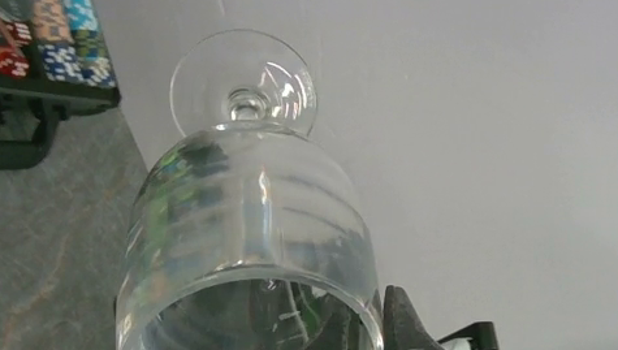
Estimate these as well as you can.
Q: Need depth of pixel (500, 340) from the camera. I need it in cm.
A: 77.1
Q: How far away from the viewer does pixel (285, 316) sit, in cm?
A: 15.8
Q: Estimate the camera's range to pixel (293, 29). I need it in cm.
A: 73.9
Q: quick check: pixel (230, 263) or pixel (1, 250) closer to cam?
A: pixel (230, 263)
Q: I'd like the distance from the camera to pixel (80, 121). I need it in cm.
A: 70.0
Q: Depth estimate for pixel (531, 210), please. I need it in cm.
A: 71.5
